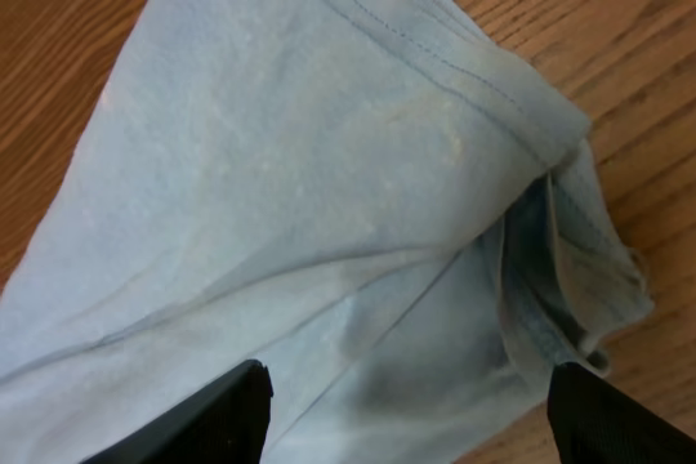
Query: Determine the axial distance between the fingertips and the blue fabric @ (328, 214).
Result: 0.069 m
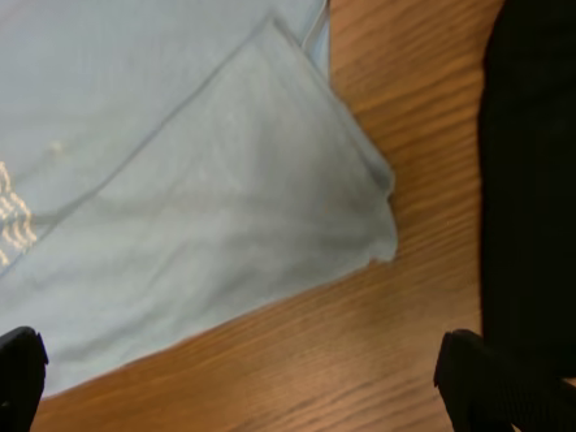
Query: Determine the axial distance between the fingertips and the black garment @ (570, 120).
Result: 0.147 m
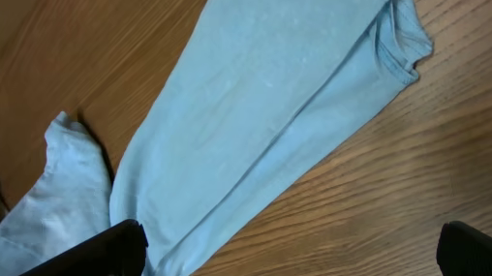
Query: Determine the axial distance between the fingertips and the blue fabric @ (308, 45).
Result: 0.211 m
